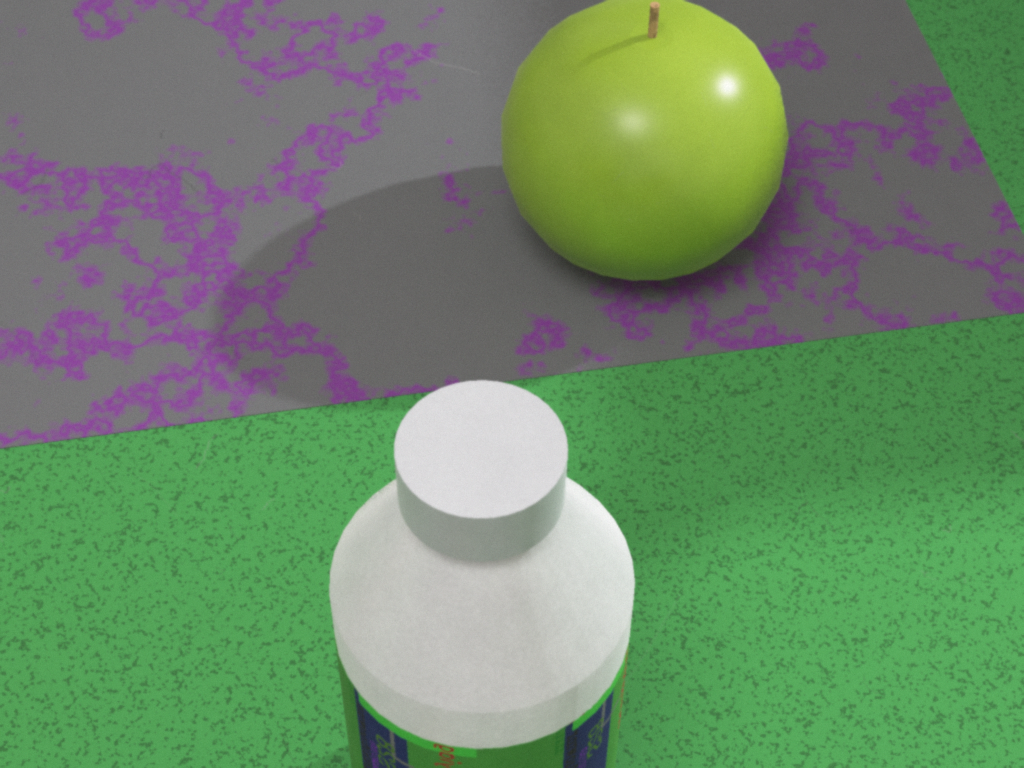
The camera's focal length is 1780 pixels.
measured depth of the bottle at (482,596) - 31.3cm
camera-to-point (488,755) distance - 33.3cm
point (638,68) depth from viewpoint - 46.4cm
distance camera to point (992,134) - 55.6cm
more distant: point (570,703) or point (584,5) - point (584,5)
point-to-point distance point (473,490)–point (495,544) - 1.0cm
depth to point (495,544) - 30.5cm
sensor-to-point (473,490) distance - 30.2cm
